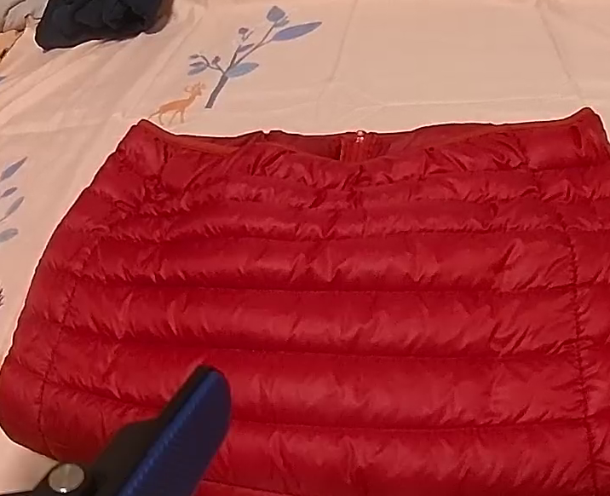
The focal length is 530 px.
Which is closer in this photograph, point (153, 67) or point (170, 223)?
point (170, 223)

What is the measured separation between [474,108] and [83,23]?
63.1cm

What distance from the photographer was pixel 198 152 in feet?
1.278

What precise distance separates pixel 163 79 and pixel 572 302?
0.555m

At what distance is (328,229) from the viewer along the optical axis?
0.282 m

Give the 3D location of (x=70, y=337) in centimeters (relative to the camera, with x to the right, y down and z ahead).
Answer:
(-14.9, 5.5, 30.1)

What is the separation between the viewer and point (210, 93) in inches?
22.55

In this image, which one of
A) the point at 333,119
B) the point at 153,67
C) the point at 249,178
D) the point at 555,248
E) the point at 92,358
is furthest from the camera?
the point at 153,67

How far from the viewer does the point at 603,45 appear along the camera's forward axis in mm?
486

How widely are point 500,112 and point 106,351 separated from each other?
0.384 m

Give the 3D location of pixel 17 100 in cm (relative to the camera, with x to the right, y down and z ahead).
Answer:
(-44.6, -20.5, 68.3)

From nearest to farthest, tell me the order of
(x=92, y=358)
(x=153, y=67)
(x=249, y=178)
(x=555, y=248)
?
1. (x=555, y=248)
2. (x=92, y=358)
3. (x=249, y=178)
4. (x=153, y=67)

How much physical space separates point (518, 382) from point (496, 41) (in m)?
0.441

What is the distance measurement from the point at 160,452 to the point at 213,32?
0.688 meters

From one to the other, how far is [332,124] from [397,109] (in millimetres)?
63

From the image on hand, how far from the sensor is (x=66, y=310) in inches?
12.32

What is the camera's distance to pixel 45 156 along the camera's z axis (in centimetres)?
58.0

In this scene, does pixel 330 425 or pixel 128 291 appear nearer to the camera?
pixel 330 425

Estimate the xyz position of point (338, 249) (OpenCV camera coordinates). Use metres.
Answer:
(0.017, 0.001, 0.266)

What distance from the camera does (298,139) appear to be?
39.7 cm

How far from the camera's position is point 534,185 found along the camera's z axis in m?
0.293

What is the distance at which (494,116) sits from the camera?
44.6cm

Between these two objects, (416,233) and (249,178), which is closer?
(416,233)
